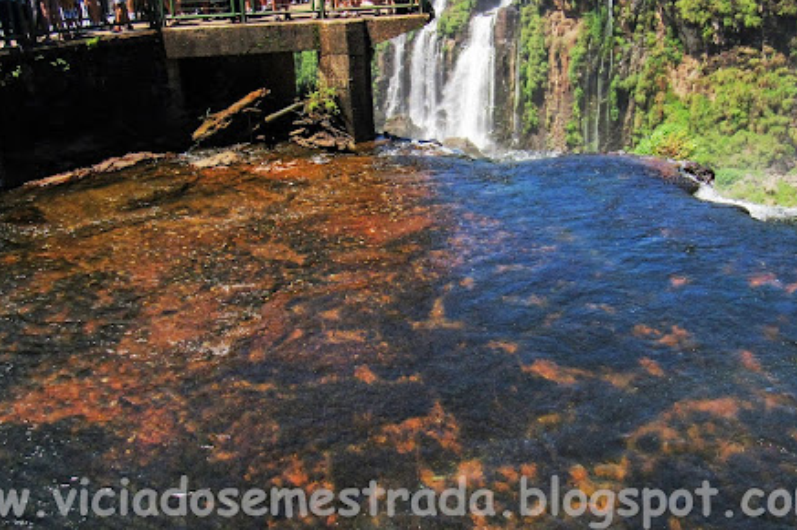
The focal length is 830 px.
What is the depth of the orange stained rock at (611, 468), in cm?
563.7
